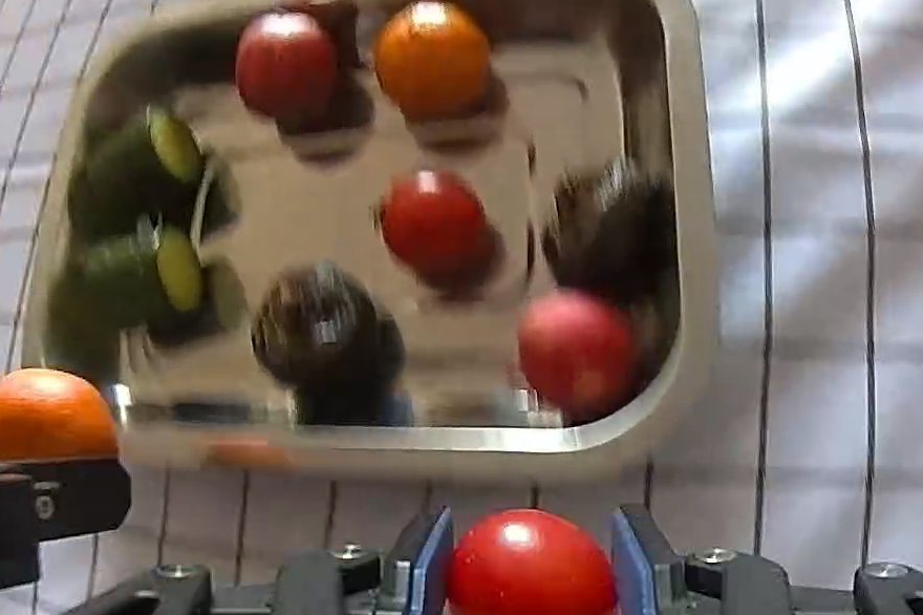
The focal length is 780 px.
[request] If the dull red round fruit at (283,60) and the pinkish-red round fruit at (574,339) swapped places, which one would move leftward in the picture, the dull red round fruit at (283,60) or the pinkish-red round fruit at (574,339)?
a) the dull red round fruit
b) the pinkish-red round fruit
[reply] b) the pinkish-red round fruit
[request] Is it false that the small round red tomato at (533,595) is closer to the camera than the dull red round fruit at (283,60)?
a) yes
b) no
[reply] b) no
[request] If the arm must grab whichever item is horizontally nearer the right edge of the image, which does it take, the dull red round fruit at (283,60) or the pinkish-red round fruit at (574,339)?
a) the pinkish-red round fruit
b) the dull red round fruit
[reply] a) the pinkish-red round fruit
